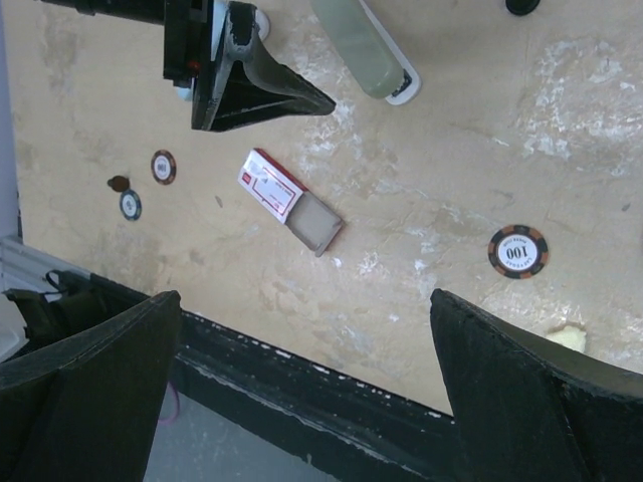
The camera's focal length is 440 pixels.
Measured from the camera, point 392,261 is 0.374 metres away.
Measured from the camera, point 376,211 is 0.373 metres away.
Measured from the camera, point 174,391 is 0.543 metres away.
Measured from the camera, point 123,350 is 0.101 metres away.
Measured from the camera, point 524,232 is 0.315 metres away.
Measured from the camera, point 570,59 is 0.286 metres away.
